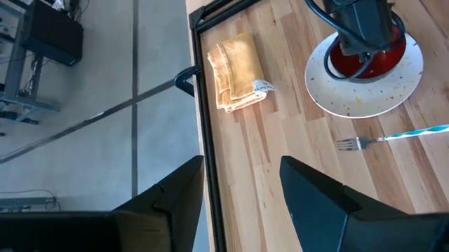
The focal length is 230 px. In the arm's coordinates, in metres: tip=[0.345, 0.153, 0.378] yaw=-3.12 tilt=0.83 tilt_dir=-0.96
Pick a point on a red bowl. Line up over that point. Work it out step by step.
Red bowl: at (346, 64)
Spot straight below the gripper: (341, 191)
Error right in the picture: about 0.049 m
Error up in the picture: about 0.231 m
Picture right, in the arm's axes = (cos(yaw), sin(yaw)) = (cos(-3.12), sin(-3.12)) = (-1.000, -0.022)
Picture up, in the arm's axes = (-sin(yaw), cos(yaw)) = (0.022, -1.000)
Move = error right * picture right + error up * picture up = 0.049 * (-1.000, -0.022) + 0.231 * (0.022, -1.000) = (-0.044, -0.232) m
Goal = tip + move = (0.345, 0.153) + (-0.044, -0.232) = (0.301, -0.079) m
Length of the move = sqrt((-0.044)^2 + (-0.232)^2) = 0.236 m
Lined up before moving (within 0.02 m)? 0.236 >= 0.02, so no
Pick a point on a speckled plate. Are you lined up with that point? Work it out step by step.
Speckled plate: at (351, 100)
Spot straight below the gripper: (341, 191)
Error right in the picture: about 0.045 m
Error up in the picture: about 0.176 m
Picture right, in the arm's axes = (cos(yaw), sin(yaw)) = (cos(-3.12), sin(-3.12)) = (-1.000, -0.022)
Picture up, in the arm's axes = (-sin(yaw), cos(yaw)) = (0.022, -1.000)
Move = error right * picture right + error up * picture up = 0.045 * (-1.000, -0.022) + 0.176 * (0.022, -1.000) = (-0.041, -0.177) m
Goal = tip + move = (0.345, 0.153) + (-0.041, -0.177) = (0.304, -0.024) m
Length of the move = sqrt((-0.041)^2 + (-0.177)^2) = 0.182 m
Lined up (within 0.02 m)? 0.182 >= 0.02, so no
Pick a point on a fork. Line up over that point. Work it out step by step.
Fork: at (356, 143)
Spot straight below the gripper: (341, 191)
Error right in the picture: about 0.039 m
Error up in the picture: about 0.088 m
Picture right, in the arm's axes = (cos(yaw), sin(yaw)) = (cos(-3.12), sin(-3.12)) = (-1.000, -0.022)
Picture up, in the arm's axes = (-sin(yaw), cos(yaw)) = (0.022, -1.000)
Move = error right * picture right + error up * picture up = 0.039 * (-1.000, -0.022) + 0.088 * (0.022, -1.000) = (-0.037, -0.089) m
Goal = tip + move = (0.345, 0.153) + (-0.037, -0.089) = (0.308, 0.064) m
Length of the move = sqrt((-0.037)^2 + (-0.089)^2) = 0.096 m
Lined up before moving (within 0.02 m)? 0.096 >= 0.02, so no
